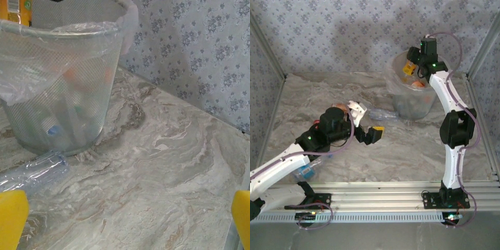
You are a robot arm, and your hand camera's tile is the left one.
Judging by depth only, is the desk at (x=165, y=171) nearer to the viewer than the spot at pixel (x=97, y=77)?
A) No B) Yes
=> A
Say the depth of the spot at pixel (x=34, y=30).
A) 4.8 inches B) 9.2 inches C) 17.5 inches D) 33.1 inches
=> B
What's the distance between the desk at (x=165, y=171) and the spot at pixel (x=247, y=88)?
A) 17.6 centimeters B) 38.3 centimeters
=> B
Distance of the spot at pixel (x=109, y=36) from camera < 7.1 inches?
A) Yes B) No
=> B
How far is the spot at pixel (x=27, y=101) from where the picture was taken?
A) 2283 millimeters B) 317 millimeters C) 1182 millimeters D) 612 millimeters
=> B
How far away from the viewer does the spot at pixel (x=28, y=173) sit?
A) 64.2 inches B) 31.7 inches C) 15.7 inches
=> C
